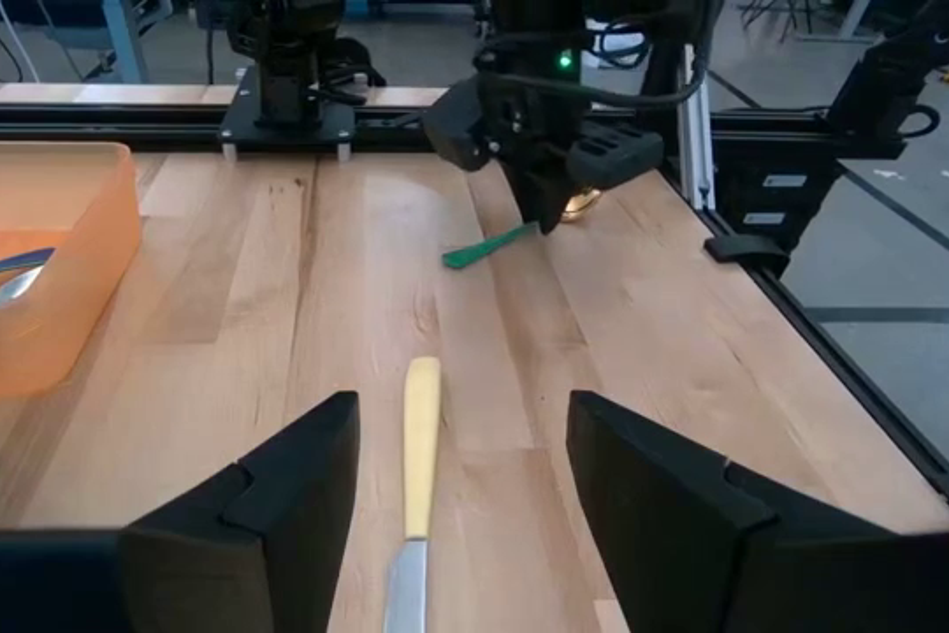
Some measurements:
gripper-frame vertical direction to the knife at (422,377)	down
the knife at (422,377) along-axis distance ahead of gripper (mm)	195
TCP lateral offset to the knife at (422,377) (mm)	left 6
